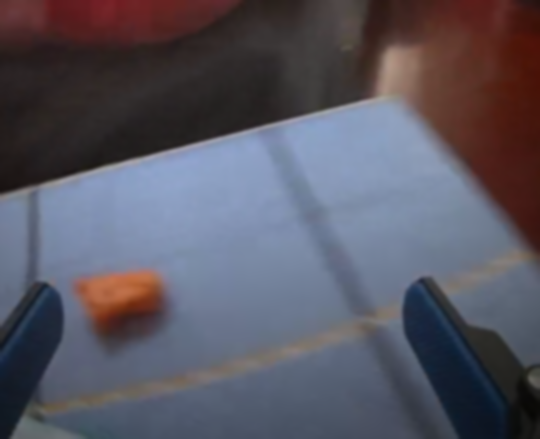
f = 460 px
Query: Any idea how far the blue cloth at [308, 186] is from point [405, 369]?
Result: 12.4 cm
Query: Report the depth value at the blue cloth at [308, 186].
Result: 27.2 cm
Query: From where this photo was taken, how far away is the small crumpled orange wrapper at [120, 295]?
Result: 20.4 cm
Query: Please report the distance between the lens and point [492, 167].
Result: 98.0 cm
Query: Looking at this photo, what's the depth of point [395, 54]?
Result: 128.0 cm
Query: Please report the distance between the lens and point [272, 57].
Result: 36.7 cm
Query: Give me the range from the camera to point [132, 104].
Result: 40.7 cm
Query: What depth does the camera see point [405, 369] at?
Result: 19.7 cm
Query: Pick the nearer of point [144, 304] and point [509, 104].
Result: point [144, 304]
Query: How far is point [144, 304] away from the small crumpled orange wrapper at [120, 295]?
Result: 1.5 cm
